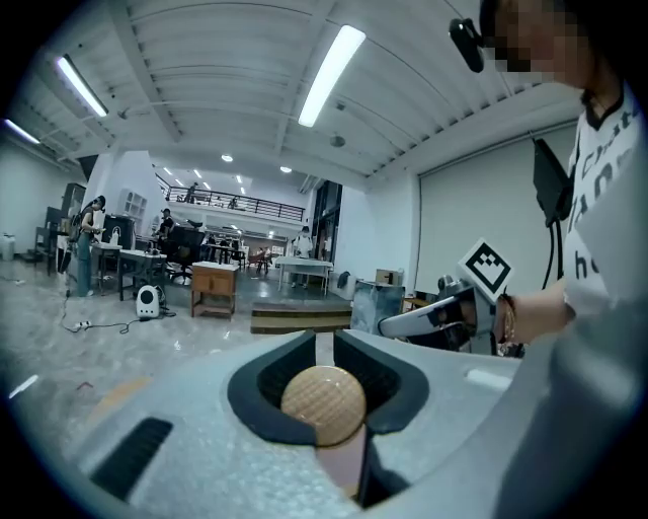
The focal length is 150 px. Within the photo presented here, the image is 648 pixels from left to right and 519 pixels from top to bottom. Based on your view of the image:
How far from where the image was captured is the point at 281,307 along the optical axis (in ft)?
7.702

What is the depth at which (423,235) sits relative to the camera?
205.5 cm

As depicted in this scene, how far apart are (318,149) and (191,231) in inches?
119.22

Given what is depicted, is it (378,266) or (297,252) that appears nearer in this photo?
(378,266)

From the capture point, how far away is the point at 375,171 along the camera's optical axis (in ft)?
9.341

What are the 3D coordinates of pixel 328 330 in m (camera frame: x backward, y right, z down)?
(-2.111, 0.063, 1.132)

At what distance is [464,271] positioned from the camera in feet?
0.510

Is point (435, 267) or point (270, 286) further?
point (270, 286)

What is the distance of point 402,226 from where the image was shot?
2.242 meters

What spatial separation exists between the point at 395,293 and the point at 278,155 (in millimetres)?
2889

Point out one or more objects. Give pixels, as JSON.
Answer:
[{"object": "small pale pink container", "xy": [346, 465]}]

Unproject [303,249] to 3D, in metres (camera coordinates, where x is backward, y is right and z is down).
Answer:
(-3.793, -0.526, -0.108)

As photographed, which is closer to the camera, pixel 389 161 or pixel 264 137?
pixel 264 137

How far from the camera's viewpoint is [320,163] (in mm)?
2703

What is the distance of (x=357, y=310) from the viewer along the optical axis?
209.7 cm

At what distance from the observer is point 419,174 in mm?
2148

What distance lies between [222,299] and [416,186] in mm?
3614

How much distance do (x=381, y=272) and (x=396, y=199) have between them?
128.5cm
